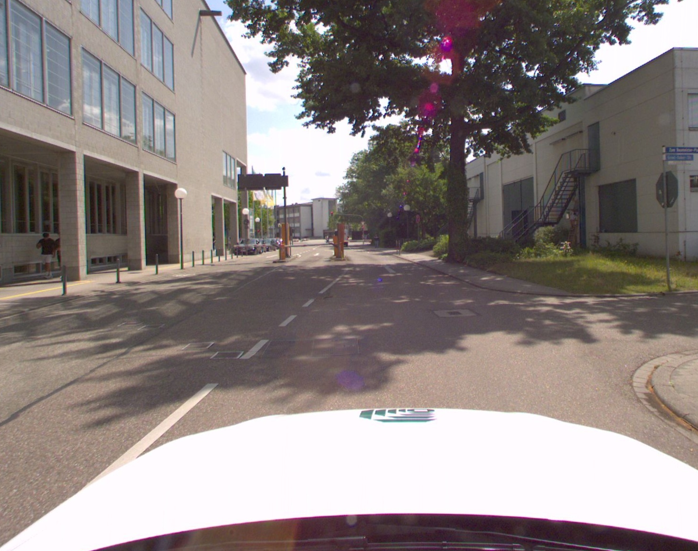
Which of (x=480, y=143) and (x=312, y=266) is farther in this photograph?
(x=480, y=143)

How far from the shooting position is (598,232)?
69.7ft

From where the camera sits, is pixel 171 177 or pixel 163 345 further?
pixel 171 177

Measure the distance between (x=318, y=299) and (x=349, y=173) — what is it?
64014 millimetres

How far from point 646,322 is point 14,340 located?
10.1 m

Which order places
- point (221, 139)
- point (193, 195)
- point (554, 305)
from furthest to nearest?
point (221, 139) → point (193, 195) → point (554, 305)

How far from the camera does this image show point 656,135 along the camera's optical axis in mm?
16607

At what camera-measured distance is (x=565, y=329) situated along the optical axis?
22.3ft

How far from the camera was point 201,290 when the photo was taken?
539 inches

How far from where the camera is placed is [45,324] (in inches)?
369

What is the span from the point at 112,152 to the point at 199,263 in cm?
884

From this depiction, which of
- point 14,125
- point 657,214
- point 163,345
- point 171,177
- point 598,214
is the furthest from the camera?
point 171,177

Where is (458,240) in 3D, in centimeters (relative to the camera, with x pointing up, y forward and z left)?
(156, 2039, -501)

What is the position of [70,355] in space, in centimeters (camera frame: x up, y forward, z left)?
(-100, 646, 357)

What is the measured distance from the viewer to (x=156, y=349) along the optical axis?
657 centimetres

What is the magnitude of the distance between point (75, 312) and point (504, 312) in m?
9.06

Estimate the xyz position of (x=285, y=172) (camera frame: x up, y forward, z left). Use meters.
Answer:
(6.57, 29.78, 3.98)

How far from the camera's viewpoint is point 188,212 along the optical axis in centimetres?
3042

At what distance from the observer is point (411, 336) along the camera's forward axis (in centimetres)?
681

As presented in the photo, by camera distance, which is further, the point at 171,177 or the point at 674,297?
the point at 171,177

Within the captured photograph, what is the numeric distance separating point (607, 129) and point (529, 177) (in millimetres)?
9560

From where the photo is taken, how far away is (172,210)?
28533mm

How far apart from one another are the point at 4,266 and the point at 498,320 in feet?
59.9
